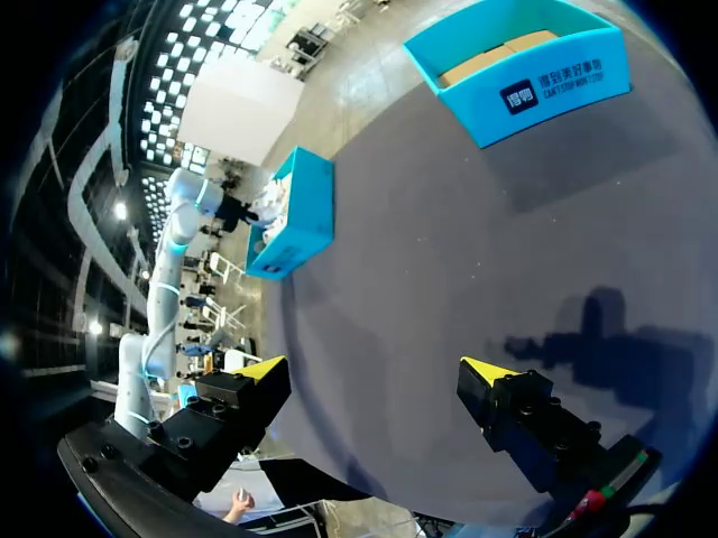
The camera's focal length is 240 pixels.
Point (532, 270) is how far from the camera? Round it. 26 centimetres
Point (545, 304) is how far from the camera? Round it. 24 centimetres
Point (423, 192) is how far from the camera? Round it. 42 centimetres
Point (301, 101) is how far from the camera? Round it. 448 centimetres
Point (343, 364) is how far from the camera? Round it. 50 centimetres
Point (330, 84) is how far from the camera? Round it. 339 centimetres
